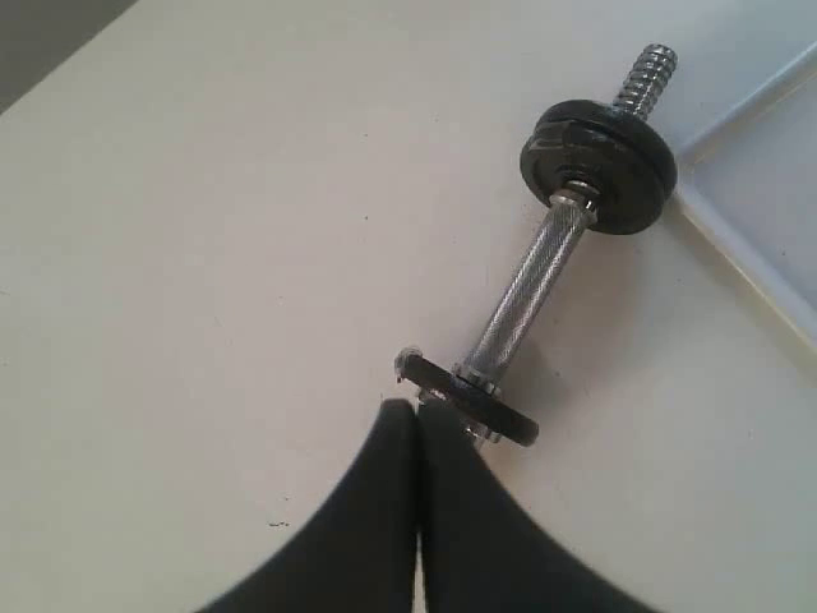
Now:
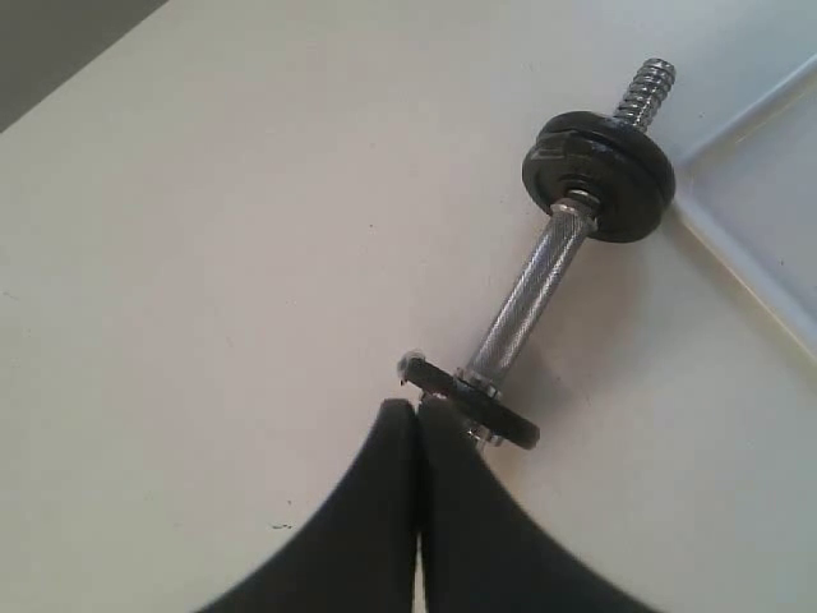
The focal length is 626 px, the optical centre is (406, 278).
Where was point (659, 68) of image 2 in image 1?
[660, 54]
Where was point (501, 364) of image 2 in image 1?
[499, 360]
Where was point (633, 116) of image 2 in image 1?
[634, 104]
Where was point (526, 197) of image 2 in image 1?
[524, 189]
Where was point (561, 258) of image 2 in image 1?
[560, 251]
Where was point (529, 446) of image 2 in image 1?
[527, 443]
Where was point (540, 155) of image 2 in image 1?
[538, 145]
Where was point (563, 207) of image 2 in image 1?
[562, 198]
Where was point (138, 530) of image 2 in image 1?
[131, 531]
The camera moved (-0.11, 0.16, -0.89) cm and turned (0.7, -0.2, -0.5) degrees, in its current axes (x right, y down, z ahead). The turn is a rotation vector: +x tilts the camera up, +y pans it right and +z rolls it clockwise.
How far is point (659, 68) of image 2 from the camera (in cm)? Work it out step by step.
Match in image 1: (660, 54)
Lens distortion: small
Corrected for the turn = (660, 54) rotated by (-0.7, 0.2, 0.5) degrees = (663, 65)
Disparity in x = 663 − 659 = 4 px, too small to triangulate
Depth by eye ≈ 40.7 cm
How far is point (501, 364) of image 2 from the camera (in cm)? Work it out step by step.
Match in image 1: (499, 360)
Lens distortion: small
Corrected for the turn = (499, 360) rotated by (-0.7, 0.2, 0.5) degrees = (501, 369)
Disparity in y = 369 − 364 = 5 px, too small to triangulate
Depth by eye ≈ 36.5 cm
